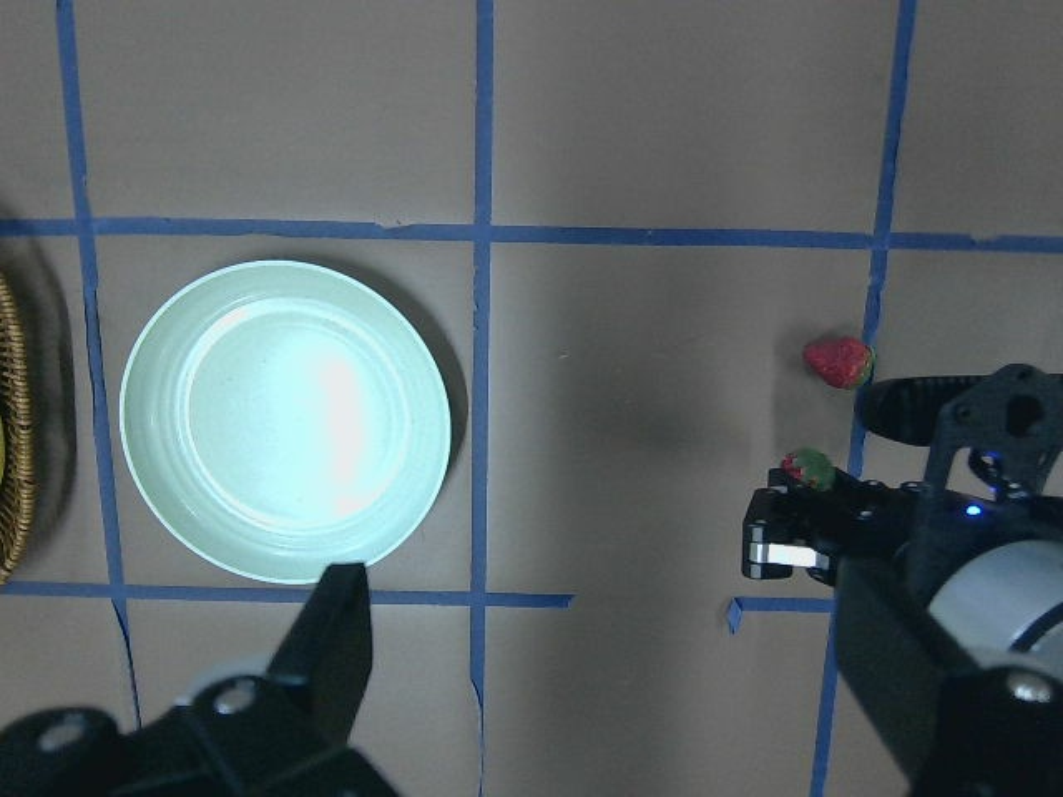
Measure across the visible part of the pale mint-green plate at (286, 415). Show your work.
Actual span ≈ 19.8 cm
Opposite edges: (131, 468), (438, 371)
Span in pixels = √((438 - 131)² + (468 - 371)²) = 322 px
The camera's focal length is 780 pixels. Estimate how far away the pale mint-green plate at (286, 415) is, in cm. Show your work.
Depth = focal length · actual span / span in pixels = 780 · 19.8 / 322 = 48.0 cm
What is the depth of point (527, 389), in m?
0.48
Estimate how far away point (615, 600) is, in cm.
51.3
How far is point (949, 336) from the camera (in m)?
0.48
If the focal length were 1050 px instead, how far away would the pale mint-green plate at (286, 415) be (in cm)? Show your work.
Depth = focal length · actual span / span in pixels = 1050 · 19.8 / 322 = 64.6 cm
